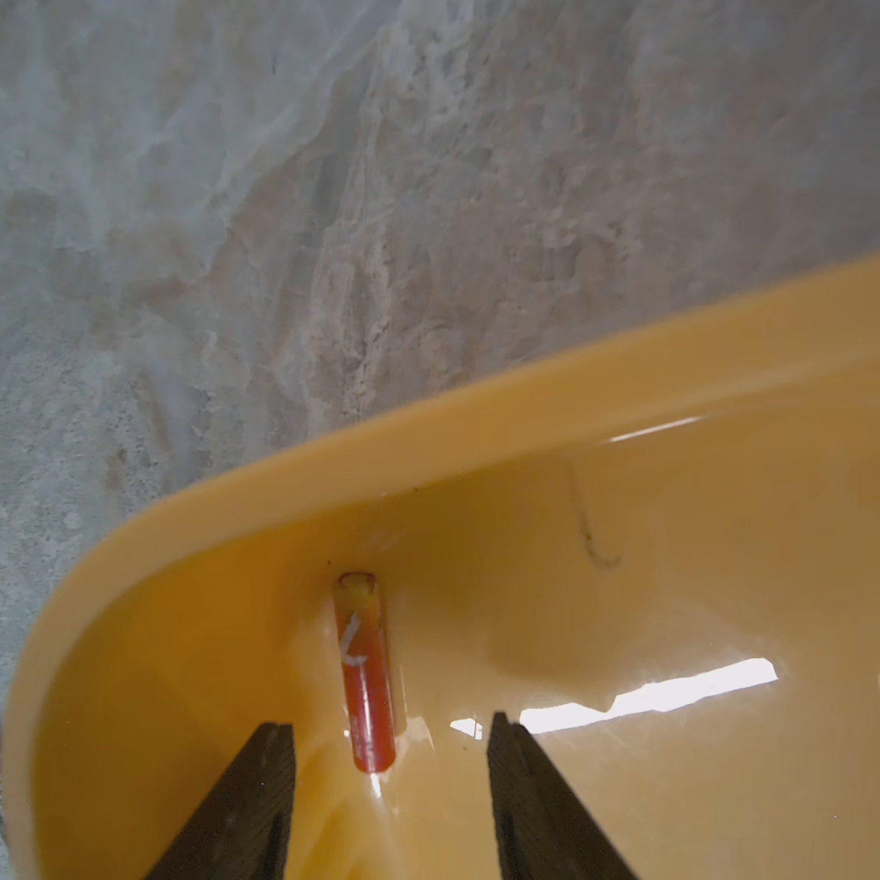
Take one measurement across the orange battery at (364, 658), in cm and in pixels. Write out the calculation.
True span ≈ 4.3 cm
Edges: (354, 573), (378, 772)
Span in pixels = √((378 − 354)² + (772 − 573)²) = 200 px
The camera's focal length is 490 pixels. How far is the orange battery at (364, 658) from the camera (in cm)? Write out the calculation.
Distance = focal length × true span ÷ span in pixels = 490 × 4.3 ÷ 200 = 10.5 cm
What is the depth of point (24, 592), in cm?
14.5
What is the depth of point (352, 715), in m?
0.110
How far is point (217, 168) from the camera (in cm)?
10.2
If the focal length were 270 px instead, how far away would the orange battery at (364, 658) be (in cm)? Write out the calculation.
Distance = focal length × true span ÷ span in pixels = 270 × 4.3 ÷ 200 = 5.8 cm
